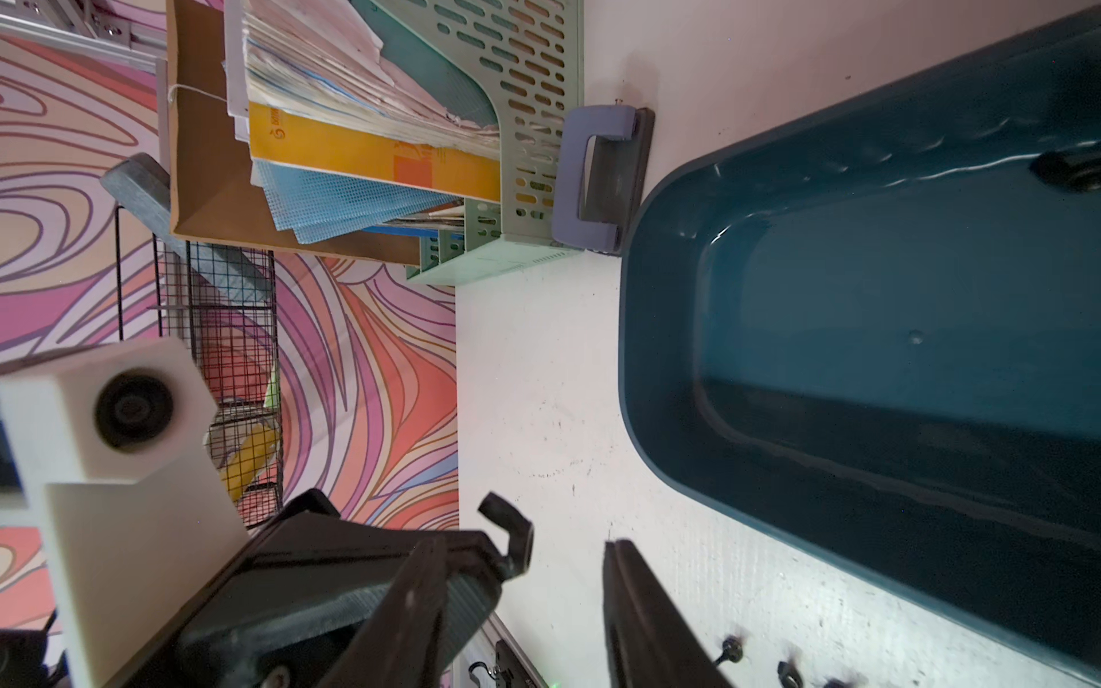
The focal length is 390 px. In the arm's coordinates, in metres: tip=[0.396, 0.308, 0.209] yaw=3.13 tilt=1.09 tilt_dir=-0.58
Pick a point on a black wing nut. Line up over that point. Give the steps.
Black wing nut: at (516, 530)
Where the gripper would land: (856, 460)
Offset right in the picture ≈ -0.023 m
Offset up in the picture ≈ -0.002 m
Picture right, in the arm's axes = (cos(yaw), sin(yaw)) = (cos(3.13), sin(3.13)) = (-1.000, 0.012)
Picture up, in the arm's axes = (-sin(yaw), cos(yaw)) = (-0.012, -1.000)
Move = offset right × picture right + offset up × picture up = -0.023 × (-1.000, 0.012) + (-0.002) × (-0.012, -1.000) = (0.023, 0.002) m
New position = tip + move = (0.396, 0.308) + (0.023, 0.002) = (0.419, 0.310) m
Distance to move = √(0.023² + 0.002²) = 0.023 m
Already lined up (within 0.02 m)? 0.023 ≥ 0.02, so no
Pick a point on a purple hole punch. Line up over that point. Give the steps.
Purple hole punch: at (602, 179)
Where the gripper would land: (856, 460)
Offset right in the picture ≈ -0.167 m
Offset up in the picture ≈ 0.193 m
Picture right, in the arm's axes = (cos(yaw), sin(yaw)) = (cos(3.13), sin(3.13)) = (-1.000, 0.012)
Picture up, in the arm's axes = (-sin(yaw), cos(yaw)) = (-0.012, -1.000)
Move = offset right × picture right + offset up × picture up = -0.167 × (-1.000, 0.012) + 0.193 × (-0.012, -1.000) = (0.165, -0.195) m
New position = tip + move = (0.396, 0.308) + (0.165, -0.195) = (0.561, 0.113) m
Distance to move = √(0.165² + (-0.195)²) = 0.255 m
Already lined up (within 0.02 m)? 0.255 ≥ 0.02, so no
